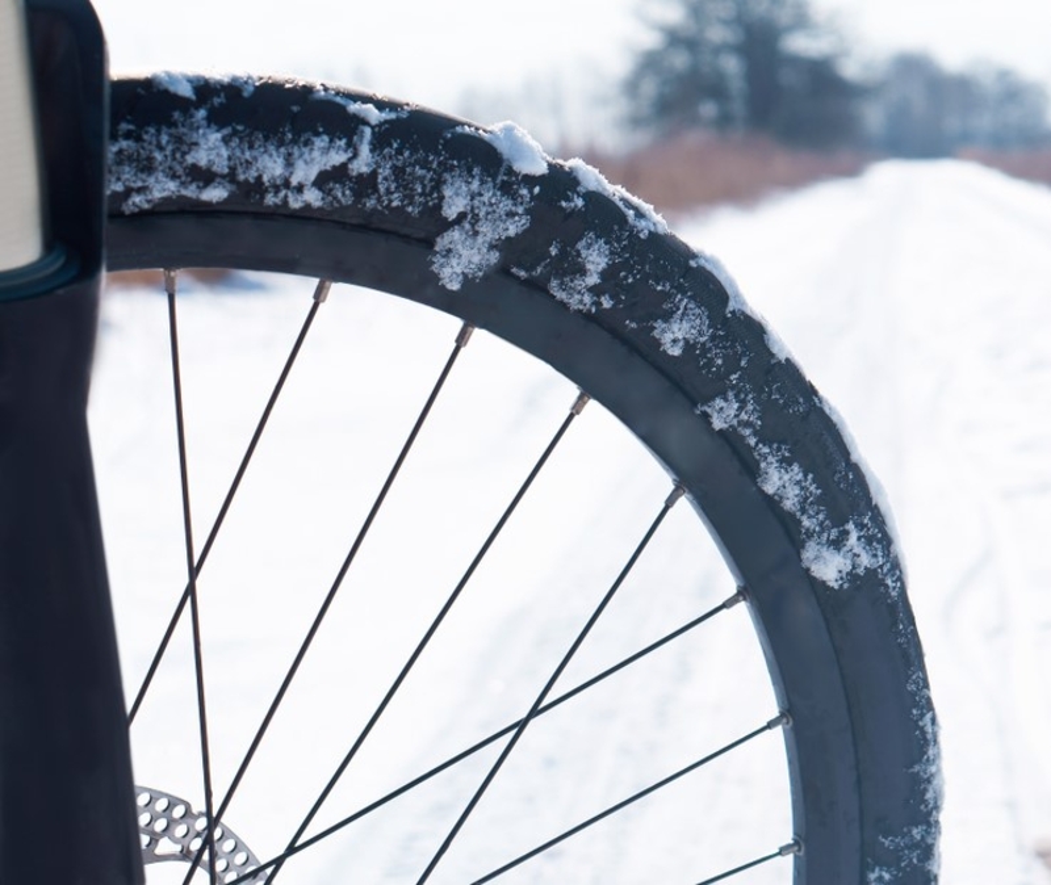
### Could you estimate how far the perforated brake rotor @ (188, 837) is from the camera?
Approx. 0.88 m

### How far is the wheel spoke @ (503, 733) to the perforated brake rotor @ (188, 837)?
Approx. 0.16 m

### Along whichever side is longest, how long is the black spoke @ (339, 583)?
Approx. 0.27 m

